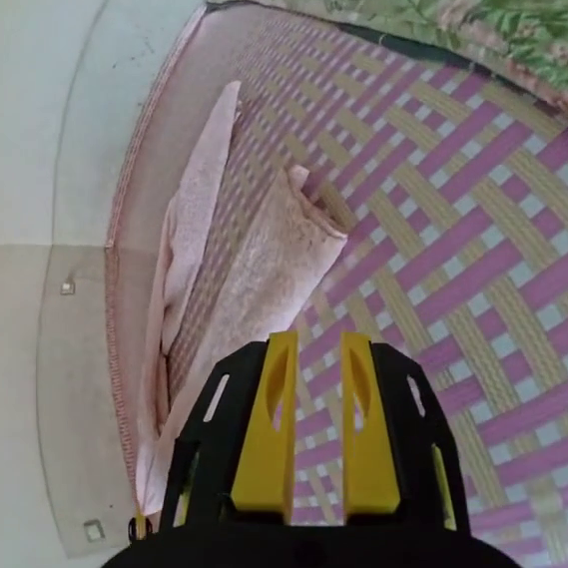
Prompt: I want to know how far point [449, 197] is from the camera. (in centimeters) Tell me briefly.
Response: 15.7 centimeters or so.

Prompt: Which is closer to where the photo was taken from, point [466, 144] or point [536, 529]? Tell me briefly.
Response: Point [536, 529] is nearer.

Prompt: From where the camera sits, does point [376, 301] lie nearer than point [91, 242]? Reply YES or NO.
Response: YES

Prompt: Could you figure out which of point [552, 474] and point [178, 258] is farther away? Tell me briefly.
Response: I'd go with point [178, 258].

